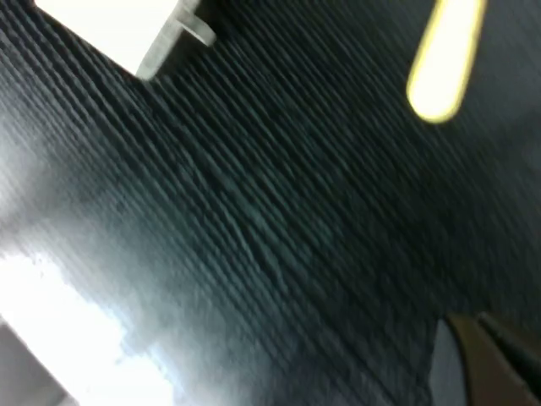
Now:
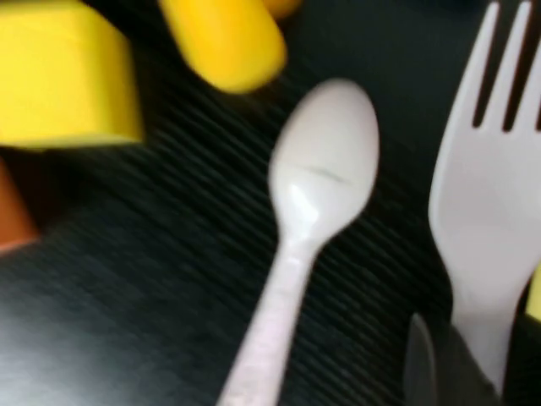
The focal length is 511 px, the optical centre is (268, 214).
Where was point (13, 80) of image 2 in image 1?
out of view
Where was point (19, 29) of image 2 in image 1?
out of view
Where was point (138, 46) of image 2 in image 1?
out of view
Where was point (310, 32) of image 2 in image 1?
out of view
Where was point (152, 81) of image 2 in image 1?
out of view
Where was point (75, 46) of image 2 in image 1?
out of view
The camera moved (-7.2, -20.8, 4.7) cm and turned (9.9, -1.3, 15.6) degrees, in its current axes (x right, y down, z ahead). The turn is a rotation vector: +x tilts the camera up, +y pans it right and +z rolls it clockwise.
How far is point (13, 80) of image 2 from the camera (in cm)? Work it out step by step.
Match in image 1: out of view, so can't triangulate
Depth: about 18.3 cm
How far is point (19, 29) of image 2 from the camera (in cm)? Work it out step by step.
Match in image 1: out of view, so can't triangulate
Depth: about 18.3 cm
